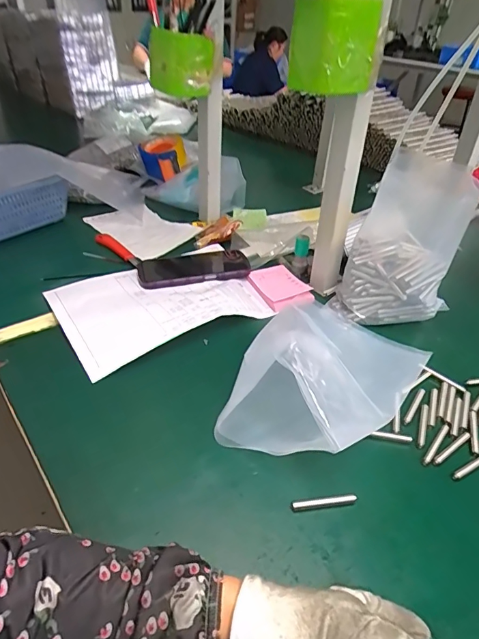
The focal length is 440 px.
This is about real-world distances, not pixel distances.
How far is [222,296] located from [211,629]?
416 mm

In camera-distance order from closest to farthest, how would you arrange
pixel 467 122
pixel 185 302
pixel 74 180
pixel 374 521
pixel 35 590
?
1. pixel 35 590
2. pixel 374 521
3. pixel 185 302
4. pixel 467 122
5. pixel 74 180

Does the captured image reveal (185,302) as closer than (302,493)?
No

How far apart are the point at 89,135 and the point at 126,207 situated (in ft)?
2.584

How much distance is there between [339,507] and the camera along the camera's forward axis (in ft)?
1.265

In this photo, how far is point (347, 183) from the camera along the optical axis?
57.4 cm

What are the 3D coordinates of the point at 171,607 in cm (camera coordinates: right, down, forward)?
(-4.2, 17.6, 26.7)

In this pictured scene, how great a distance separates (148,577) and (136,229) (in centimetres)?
67.8

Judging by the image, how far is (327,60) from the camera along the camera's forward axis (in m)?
0.436

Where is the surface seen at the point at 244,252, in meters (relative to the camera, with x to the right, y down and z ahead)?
(0.009, -0.118, 0.774)

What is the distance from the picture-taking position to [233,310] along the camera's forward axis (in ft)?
1.923

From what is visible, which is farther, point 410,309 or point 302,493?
point 410,309

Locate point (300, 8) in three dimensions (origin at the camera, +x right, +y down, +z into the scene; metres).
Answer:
(0.062, -0.317, 0.444)

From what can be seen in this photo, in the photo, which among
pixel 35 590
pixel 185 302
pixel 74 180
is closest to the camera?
pixel 35 590

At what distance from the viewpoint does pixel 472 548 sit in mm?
365

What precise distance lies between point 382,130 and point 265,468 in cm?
102.6

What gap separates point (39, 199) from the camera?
78.5 cm

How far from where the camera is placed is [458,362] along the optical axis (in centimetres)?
60.2

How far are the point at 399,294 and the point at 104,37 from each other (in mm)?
1765

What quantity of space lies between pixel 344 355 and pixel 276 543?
256mm

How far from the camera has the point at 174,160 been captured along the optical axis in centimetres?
98.5

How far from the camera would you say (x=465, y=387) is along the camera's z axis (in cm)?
51.7

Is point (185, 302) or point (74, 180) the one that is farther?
point (74, 180)
